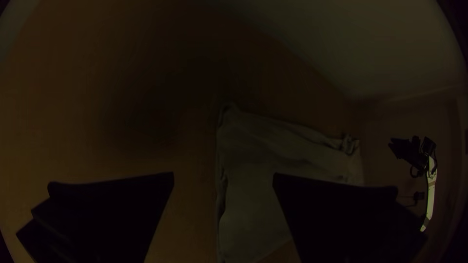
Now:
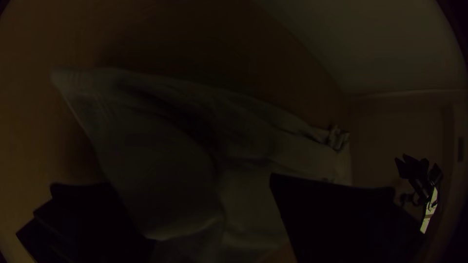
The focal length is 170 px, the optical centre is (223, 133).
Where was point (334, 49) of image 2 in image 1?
[340, 73]
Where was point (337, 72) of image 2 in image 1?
[344, 90]
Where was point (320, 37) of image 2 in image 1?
[329, 66]
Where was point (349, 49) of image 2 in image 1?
[352, 71]
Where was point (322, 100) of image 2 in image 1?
[333, 118]
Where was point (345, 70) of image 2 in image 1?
[351, 87]
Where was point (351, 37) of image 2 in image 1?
[353, 62]
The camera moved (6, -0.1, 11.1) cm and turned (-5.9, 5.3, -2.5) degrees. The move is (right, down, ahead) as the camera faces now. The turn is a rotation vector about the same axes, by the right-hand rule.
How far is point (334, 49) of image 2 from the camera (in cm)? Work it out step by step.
Same point in image 1: (340, 73)
Lens distortion: too large to triangulate
Estimated depth ≈ 37.1 cm
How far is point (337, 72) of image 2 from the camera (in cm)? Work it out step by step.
Same point in image 1: (344, 90)
Lens distortion: too large to triangulate
Estimated depth ≈ 48.3 cm
